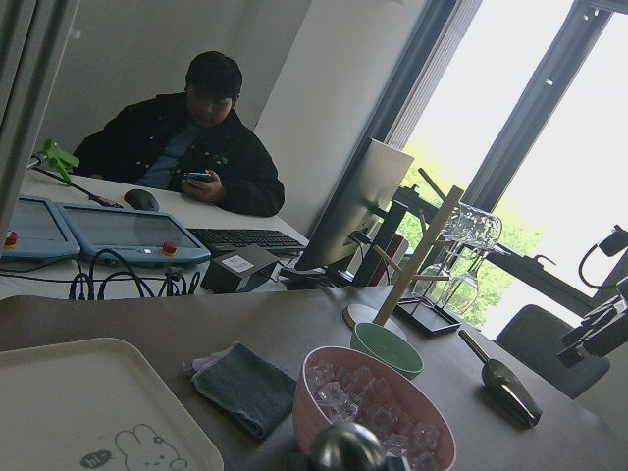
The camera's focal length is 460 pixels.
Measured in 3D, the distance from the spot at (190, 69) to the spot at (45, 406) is 1409 millimeters.
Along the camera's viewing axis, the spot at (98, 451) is 413 millimeters out.
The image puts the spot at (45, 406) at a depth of 429 millimeters.
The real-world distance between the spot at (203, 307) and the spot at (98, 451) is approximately 325 millimeters.
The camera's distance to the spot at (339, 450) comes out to 150 millimeters.
